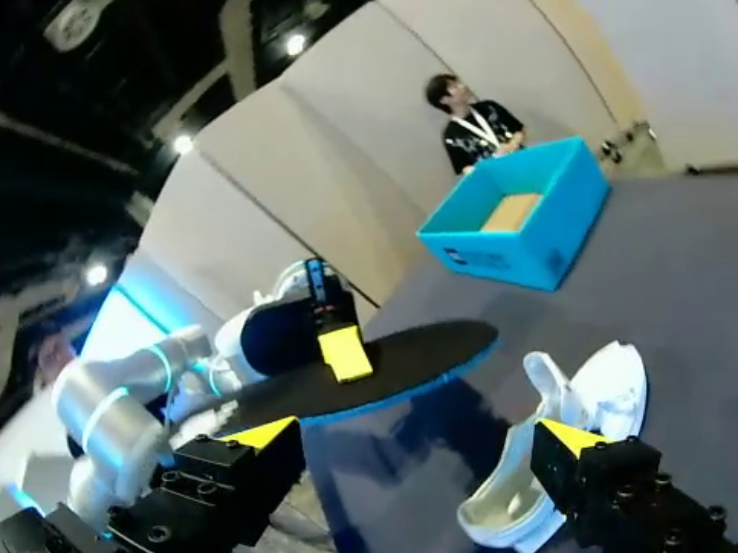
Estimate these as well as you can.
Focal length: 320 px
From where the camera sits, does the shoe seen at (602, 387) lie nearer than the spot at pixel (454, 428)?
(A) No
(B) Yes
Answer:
B
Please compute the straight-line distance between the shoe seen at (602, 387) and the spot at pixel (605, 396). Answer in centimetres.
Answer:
1.6 centimetres
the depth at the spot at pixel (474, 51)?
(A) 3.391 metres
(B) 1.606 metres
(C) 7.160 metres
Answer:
B
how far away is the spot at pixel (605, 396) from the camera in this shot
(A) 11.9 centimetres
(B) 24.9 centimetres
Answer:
B
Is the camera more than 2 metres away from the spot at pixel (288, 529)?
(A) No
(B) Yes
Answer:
A
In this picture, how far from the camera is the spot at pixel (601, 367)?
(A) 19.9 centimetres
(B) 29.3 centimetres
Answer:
B
